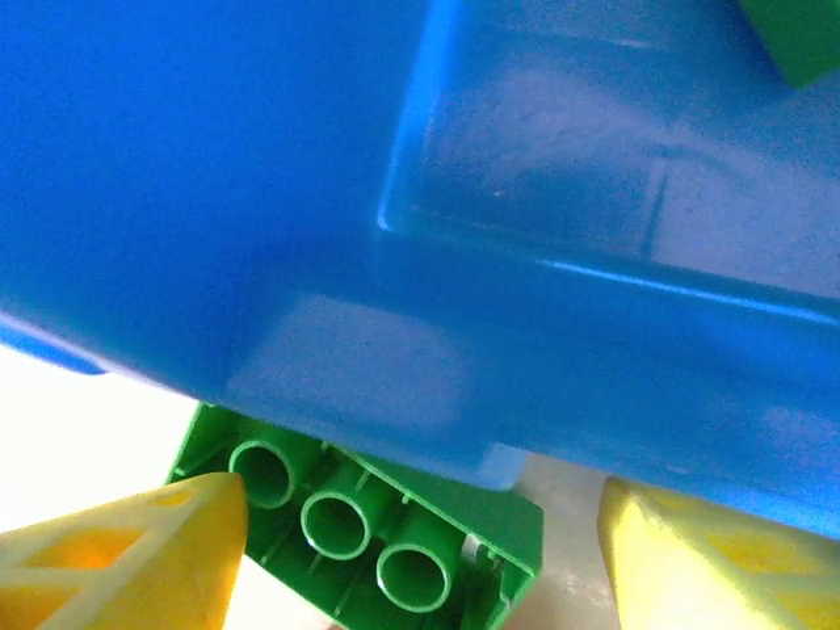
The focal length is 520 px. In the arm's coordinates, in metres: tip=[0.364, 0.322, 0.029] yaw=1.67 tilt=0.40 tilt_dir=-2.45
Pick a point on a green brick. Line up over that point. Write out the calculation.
Green brick: pixel (365, 534)
Going straight down, the gripper lands at: (424, 499)
Offset right in the image ≈ -0.010 m
Offset up in the image ≈ -0.005 m
Image right, in the arm's axes = (cos(yaw), sin(yaw)) = (cos(1.67), sin(1.67)) = (-0.099, 0.995)
Image up, in the arm's axes = (-sin(yaw), cos(yaw)) = (-0.995, -0.099)
Move = offset right × image right + offset up × image up = -0.010 × (-0.099, 0.995) + (-0.005) × (-0.995, -0.099) = (0.006, -0.009) m
New position = tip + move = (0.364, 0.322) + (0.006, -0.009) = (0.370, 0.313) m
Length of the move = √(0.006² + (-0.009)²) = 0.011 m
Lined up already (within 0.02 m)? 0.011 < 0.02, so yes
